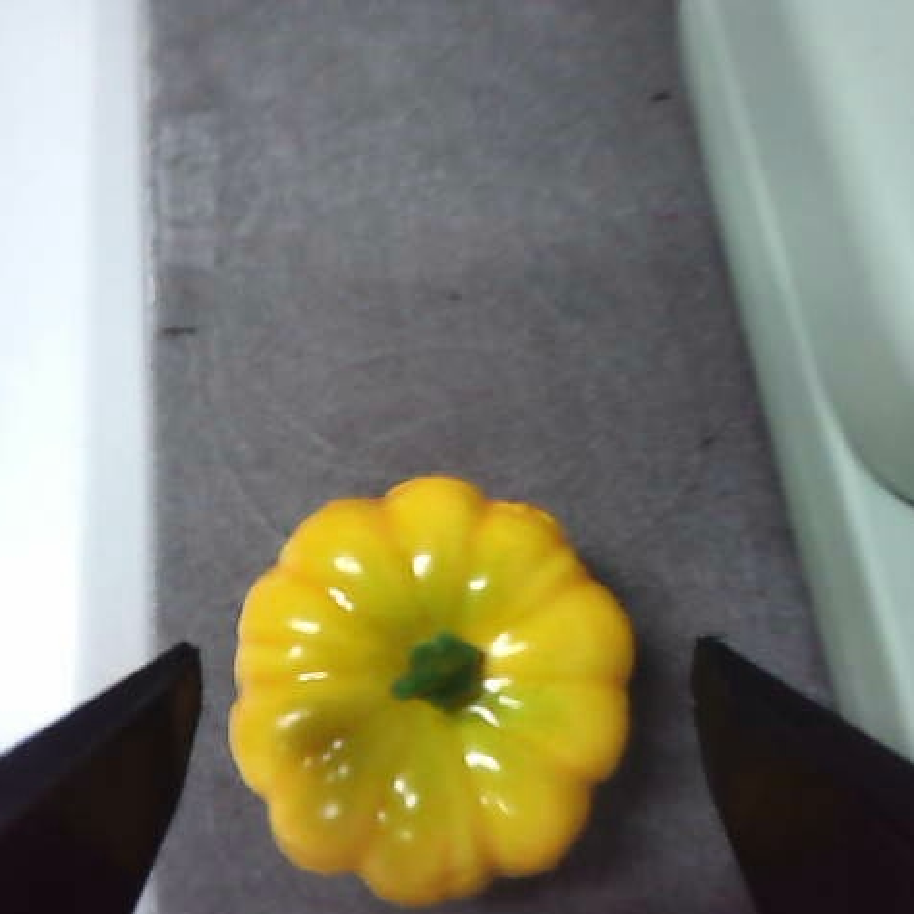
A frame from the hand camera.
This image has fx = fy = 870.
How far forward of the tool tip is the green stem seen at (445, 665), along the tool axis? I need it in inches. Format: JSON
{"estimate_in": 1.0}
